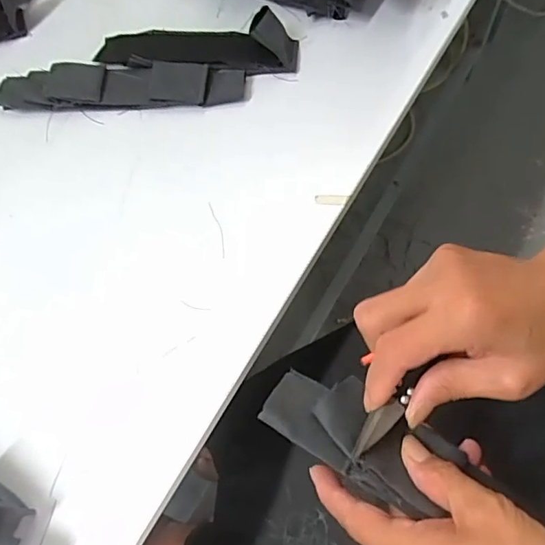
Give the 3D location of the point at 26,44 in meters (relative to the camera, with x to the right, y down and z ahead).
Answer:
(-0.267, -0.248, 0.549)

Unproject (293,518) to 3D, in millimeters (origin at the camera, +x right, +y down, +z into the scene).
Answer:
(19, 221, 458)

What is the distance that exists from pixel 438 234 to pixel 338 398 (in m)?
1.10

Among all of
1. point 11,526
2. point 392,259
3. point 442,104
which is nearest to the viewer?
point 11,526

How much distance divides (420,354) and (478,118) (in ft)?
4.25

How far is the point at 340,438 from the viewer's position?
10.24 inches

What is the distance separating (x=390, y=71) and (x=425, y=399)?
1.231ft

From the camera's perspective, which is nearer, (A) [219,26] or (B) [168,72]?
(B) [168,72]

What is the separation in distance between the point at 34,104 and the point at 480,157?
3.765 feet

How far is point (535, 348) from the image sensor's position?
21.8cm

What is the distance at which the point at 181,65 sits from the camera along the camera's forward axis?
0.49 metres

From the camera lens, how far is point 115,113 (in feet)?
1.58

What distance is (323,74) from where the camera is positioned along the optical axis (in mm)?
507

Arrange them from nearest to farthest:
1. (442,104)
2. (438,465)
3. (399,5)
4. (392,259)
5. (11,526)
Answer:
(438,465) < (11,526) < (399,5) < (392,259) < (442,104)

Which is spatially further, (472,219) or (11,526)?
(472,219)

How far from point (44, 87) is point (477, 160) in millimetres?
1136

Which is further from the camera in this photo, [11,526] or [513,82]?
[513,82]

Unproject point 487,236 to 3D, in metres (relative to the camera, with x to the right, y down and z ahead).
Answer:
(0.541, -0.090, 1.248)

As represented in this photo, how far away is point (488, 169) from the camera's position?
131.0 centimetres

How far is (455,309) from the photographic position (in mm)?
215

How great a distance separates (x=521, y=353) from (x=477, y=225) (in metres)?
1.14

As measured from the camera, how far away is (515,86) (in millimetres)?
1348

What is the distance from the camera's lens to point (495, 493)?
221mm
